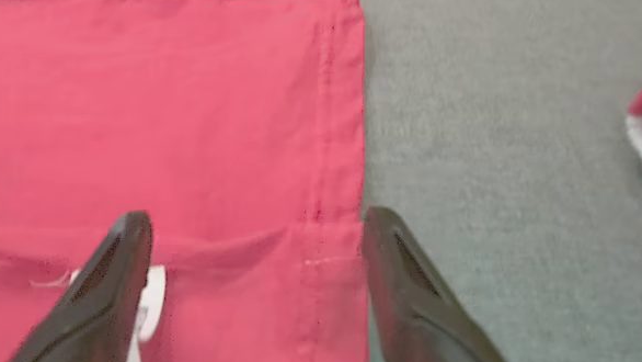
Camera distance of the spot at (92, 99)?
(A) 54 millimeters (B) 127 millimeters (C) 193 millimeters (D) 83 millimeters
(C) 193 millimeters

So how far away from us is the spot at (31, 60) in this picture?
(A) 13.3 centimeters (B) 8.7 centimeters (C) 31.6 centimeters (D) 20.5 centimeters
(D) 20.5 centimeters

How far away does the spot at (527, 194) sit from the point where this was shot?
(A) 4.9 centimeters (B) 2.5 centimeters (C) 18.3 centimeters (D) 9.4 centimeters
(C) 18.3 centimeters

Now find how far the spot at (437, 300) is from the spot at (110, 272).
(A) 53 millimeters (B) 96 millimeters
(A) 53 millimeters

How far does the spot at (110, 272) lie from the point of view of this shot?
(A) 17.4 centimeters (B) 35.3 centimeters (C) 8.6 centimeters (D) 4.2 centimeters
(C) 8.6 centimeters

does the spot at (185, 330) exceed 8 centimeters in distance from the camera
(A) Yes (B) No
(A) Yes

